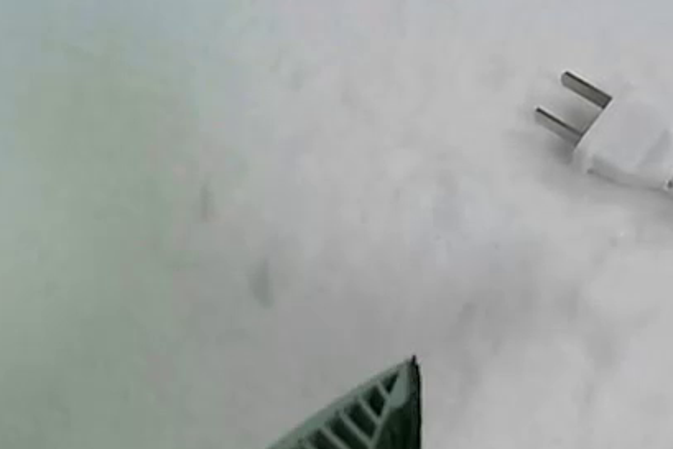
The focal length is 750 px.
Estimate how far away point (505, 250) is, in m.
0.168
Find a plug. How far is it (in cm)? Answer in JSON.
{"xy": [624, 143], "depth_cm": 16.4}
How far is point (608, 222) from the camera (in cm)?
16.9
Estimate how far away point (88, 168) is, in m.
0.175
